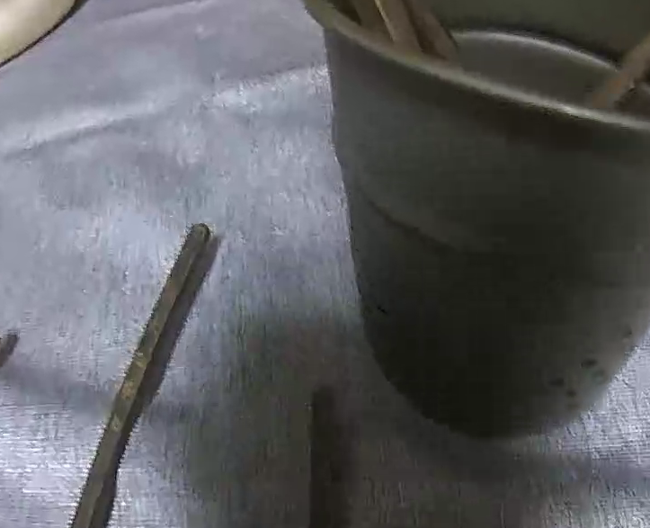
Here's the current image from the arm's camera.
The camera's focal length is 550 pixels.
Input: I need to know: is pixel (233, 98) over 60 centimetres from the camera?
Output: No.
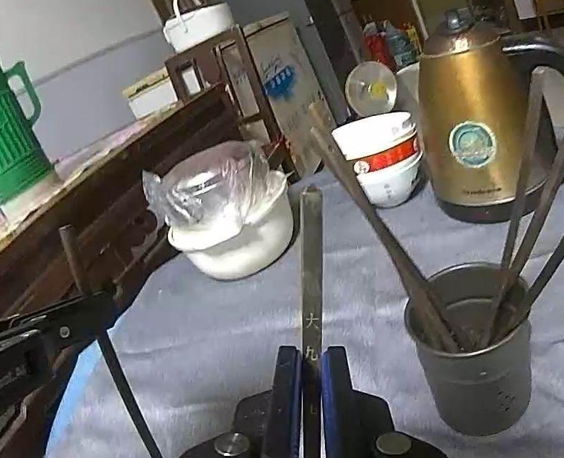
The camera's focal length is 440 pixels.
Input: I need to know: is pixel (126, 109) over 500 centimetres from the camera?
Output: No.
